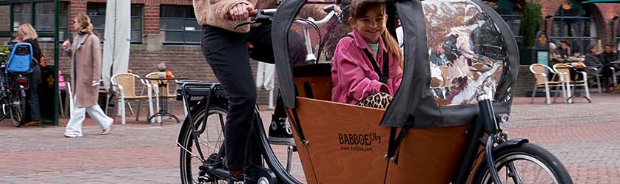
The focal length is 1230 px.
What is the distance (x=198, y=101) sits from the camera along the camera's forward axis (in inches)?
263

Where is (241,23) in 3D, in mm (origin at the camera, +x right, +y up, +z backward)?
(-315, 319, -5755)

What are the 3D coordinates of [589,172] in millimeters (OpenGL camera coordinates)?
(2172, -632, -9461)

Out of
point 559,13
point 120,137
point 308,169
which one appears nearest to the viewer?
point 308,169

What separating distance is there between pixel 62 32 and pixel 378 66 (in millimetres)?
16149

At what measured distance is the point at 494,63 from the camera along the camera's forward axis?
5448 mm

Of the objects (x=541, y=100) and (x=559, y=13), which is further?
(x=559, y=13)

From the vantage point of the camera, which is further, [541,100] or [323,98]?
[541,100]

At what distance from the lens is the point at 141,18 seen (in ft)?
72.3

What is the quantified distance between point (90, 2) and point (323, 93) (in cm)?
1610

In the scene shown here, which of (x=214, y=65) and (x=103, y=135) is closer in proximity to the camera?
(x=214, y=65)

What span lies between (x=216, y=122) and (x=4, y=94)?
11857 millimetres

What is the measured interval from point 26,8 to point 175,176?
1160cm

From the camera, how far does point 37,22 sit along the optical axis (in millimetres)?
21182

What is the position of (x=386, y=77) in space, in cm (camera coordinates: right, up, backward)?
(35, 7, -568)

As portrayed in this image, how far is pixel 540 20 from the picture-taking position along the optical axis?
1041 inches

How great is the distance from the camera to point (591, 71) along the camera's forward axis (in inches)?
1000

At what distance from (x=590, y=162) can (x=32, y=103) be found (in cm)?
948

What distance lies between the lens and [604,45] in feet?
94.4

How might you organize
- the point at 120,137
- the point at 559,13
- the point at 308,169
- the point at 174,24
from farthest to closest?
1. the point at 559,13
2. the point at 174,24
3. the point at 120,137
4. the point at 308,169

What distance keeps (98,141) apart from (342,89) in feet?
30.9

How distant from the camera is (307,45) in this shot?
601cm

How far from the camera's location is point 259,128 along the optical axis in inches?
244
